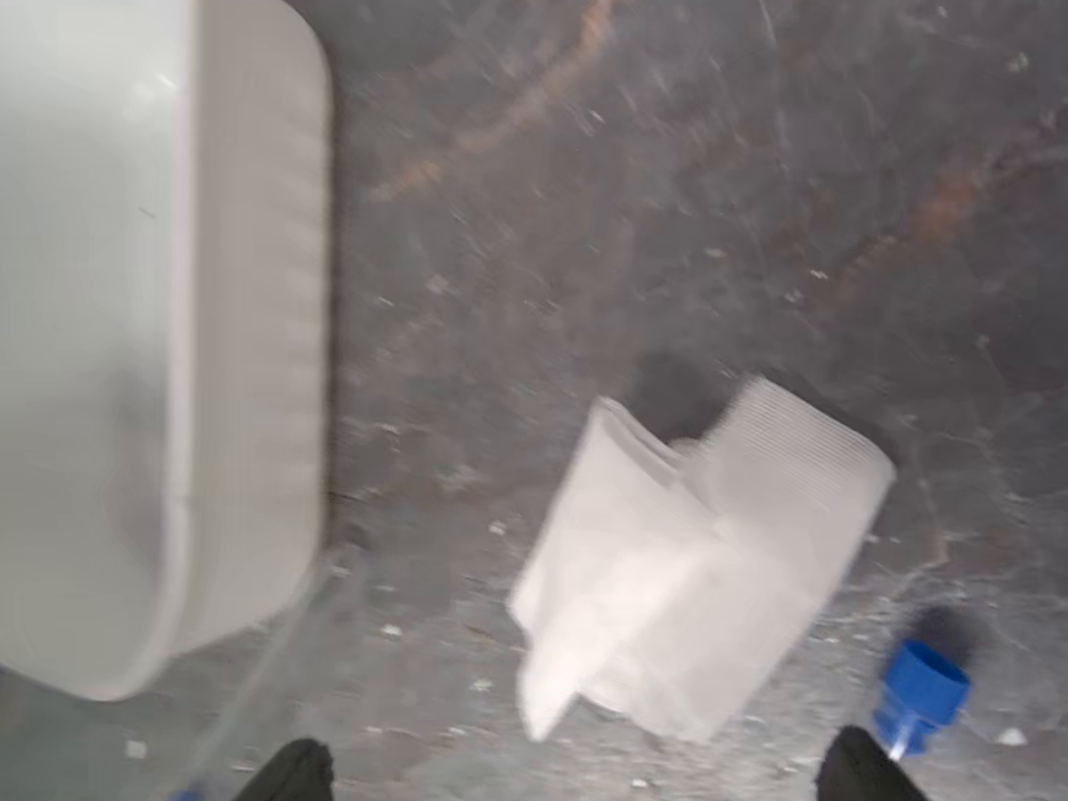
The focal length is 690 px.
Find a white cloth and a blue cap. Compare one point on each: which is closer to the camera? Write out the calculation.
White cloth: pixel (698, 543), depth: about 17.8 cm
Blue cap: pixel (923, 692), depth: about 14.9 cm
Depths: 14.9 < 17.8
Closer to the camera: blue cap
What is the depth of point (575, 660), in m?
0.186
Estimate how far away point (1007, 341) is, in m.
0.155
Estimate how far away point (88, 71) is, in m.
0.298
